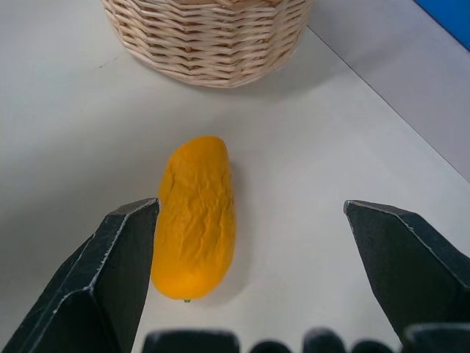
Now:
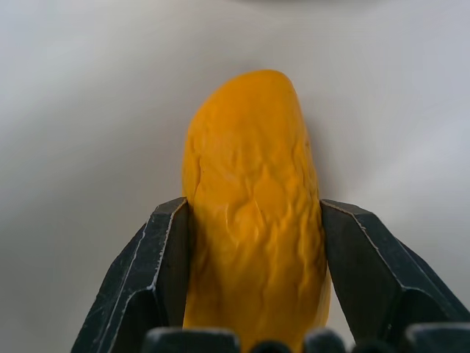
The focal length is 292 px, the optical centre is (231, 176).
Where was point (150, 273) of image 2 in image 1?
on the gripper
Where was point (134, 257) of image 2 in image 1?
on the gripper
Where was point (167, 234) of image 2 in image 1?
on the gripper
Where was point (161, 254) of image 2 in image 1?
on the gripper
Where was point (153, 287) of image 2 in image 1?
on the gripper
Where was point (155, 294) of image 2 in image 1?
on the gripper
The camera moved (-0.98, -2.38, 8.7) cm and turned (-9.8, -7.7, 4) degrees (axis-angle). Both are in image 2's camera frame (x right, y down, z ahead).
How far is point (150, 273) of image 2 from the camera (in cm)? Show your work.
In image 1: it moves with the camera, so can't triangulate
Estimated depth ≈ 6.1 cm
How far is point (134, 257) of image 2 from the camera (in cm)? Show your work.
In image 1: it moves with the camera, so can't triangulate
Estimated depth ≈ 6.5 cm
